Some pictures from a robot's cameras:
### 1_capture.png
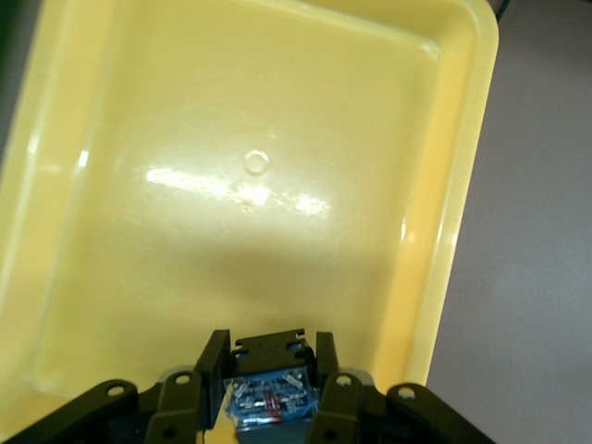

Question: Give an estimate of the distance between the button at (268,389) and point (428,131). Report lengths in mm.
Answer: around 193 millimeters

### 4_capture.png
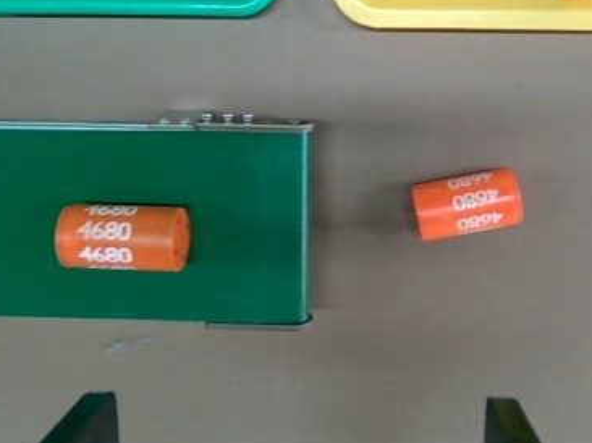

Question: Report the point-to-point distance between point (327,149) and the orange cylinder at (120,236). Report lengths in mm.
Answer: around 176 millimeters

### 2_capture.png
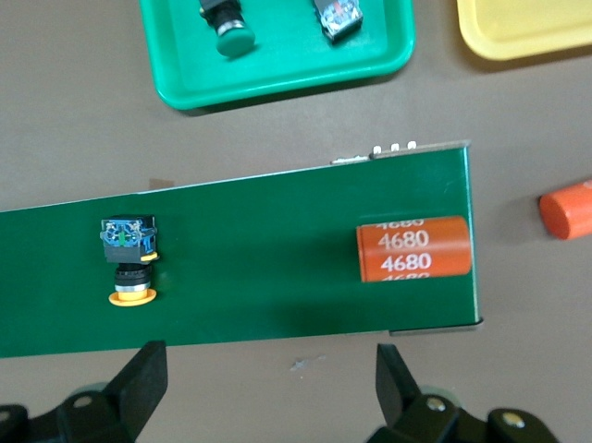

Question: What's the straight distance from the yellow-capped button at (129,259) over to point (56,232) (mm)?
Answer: around 93 millimeters

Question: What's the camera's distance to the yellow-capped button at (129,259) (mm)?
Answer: around 311 millimeters

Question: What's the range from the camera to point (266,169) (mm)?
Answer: around 377 millimeters

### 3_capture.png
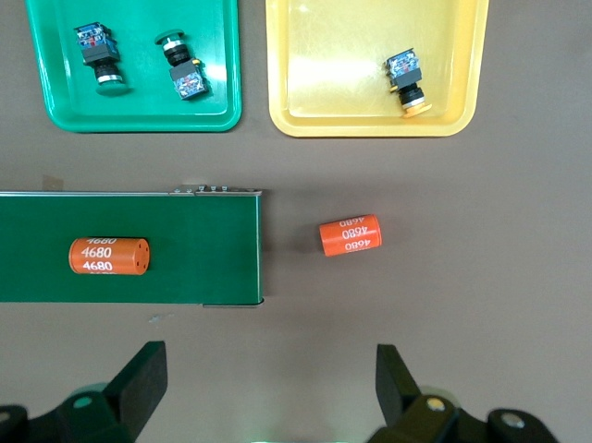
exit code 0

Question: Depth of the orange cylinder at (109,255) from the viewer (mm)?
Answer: around 440 millimeters

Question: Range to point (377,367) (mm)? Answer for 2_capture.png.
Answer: around 143 millimeters

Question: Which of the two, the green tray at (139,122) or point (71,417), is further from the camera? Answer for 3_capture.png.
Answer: the green tray at (139,122)

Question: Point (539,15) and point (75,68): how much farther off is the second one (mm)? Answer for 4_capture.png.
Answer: around 68 millimeters

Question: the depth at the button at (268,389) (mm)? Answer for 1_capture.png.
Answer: around 139 millimeters

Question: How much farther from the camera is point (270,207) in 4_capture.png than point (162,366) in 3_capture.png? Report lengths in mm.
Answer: 315 millimeters

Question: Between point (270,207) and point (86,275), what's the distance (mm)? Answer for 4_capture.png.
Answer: around 151 millimeters

